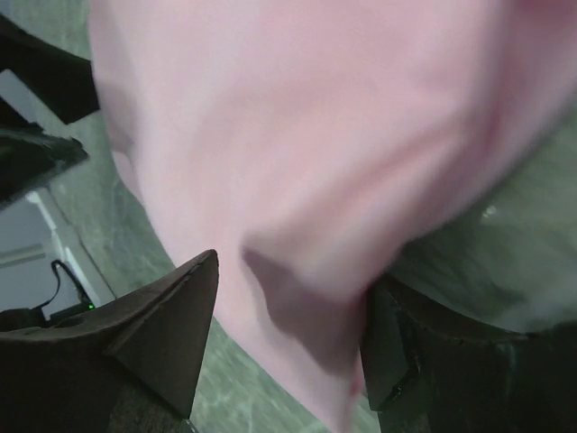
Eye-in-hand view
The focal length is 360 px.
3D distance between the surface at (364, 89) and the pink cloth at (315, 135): 2 cm
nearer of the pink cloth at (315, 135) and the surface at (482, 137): the surface at (482, 137)
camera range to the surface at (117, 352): 7 cm
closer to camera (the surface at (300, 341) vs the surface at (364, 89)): the surface at (364, 89)
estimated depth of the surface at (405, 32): 9 cm
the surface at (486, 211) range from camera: 11 cm
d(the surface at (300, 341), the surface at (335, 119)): 9 cm
